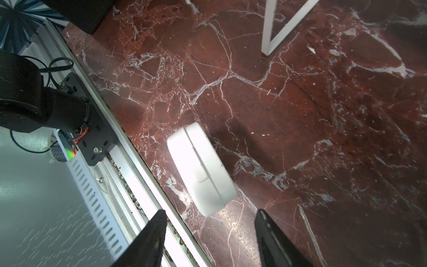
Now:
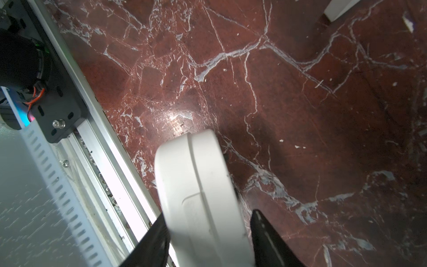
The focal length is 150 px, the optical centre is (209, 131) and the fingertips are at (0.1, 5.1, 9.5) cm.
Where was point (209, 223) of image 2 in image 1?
[200, 161]
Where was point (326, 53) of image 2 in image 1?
[269, 73]
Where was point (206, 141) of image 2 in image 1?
[194, 126]
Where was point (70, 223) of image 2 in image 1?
[103, 230]
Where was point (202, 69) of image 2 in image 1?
[193, 97]
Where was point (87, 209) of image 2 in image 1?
[117, 214]
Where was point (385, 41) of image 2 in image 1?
[301, 61]
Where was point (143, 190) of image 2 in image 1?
[159, 190]
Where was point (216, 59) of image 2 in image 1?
[202, 89]
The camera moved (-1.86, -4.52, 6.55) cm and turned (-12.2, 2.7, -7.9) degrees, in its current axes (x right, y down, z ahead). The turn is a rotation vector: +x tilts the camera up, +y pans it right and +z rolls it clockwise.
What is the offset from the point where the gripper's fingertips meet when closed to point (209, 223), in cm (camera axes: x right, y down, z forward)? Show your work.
In image 1: (200, 161)
Lens distortion: small
Corrected for the turn = (200, 161) rotated by (12.2, -2.7, 7.9) degrees = (191, 127)
Parallax in y = 127 - 223 = -96 px
Pixels from centre = 127 - 131 = -4 px
Depth = (focal length × move down - pixels from centre × move ahead) / parallax = (150 × (-4.52) - (-4) × 6.55) / (-96) = (-678 - (-26.2)) / (-96) = -651.8 / (-96) = 6.8 cm
Right of the camera ≈ 0.0 cm
Down from the camera ≈ 3.9 cm
Offset = (right, down, depth) - fingertips = (0.0, 3.9, 6.8) - (0.1, 5.1, 9.5) = (-0.1, -1.2, -2.7) cm
Would the fingertips close on that exact spot? no
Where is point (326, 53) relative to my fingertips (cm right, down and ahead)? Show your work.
In image 1: (269, 73)
Lens distortion: small
Corrected for the turn = (269, 73) rotated by (12.2, -2.7, 7.9) degrees = (277, 44)
Parallax in x = 277 - 326 = -49 px
Pixels from centre = 277 - 209 = 68 px
Depth = (focal length × move right - pixels from centre × move ahead) / parallax = (150 × (-1.86) - 68 × 6.55) / (-49) = (-279 - 445.4) / (-49) = -724.4 / (-49) = 14.8 cm
Right of the camera ≈ 11.6 cm
Down from the camera ≈ -7.1 cm
Offset = (right, down, depth) - fingertips = (11.6, -7.1, 14.8) - (0.1, 5.1, 9.5) = (11.5, -12.2, 5.3) cm
Would the fingertips close on that exact spot? no
